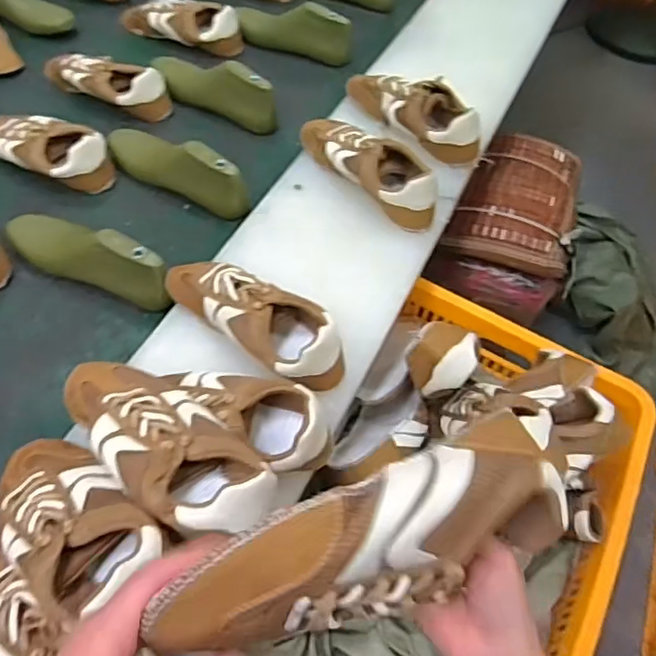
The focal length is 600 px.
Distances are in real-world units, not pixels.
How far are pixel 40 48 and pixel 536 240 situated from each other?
95.3cm

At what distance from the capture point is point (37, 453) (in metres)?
0.560

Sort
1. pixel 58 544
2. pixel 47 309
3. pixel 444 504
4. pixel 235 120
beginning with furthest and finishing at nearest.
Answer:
pixel 235 120
pixel 47 309
pixel 58 544
pixel 444 504

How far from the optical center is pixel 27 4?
3.551 ft

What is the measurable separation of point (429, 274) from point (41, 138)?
2.234 feet

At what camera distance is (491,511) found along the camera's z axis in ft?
0.978

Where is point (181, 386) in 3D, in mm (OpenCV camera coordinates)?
(-152, 61, 615)

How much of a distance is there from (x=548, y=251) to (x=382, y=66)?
44.0 centimetres

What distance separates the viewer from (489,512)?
298 mm

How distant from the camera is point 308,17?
1.088 meters

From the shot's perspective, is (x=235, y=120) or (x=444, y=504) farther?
(x=235, y=120)

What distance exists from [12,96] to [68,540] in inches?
33.04

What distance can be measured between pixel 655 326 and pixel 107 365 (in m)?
1.612

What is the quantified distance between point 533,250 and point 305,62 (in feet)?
1.789

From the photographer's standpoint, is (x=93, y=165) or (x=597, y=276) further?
(x=597, y=276)

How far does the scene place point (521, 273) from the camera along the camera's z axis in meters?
1.055

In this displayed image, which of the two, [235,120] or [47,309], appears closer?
[47,309]

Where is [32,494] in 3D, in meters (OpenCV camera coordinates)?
(-0.258, 0.145, 0.512)

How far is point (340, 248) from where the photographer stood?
809 millimetres

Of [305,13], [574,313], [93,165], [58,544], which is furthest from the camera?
[574,313]

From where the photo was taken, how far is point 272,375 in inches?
25.11

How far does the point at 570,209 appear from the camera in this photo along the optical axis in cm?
109.6

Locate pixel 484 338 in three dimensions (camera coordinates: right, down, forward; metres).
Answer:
(0.234, 0.016, 0.900)
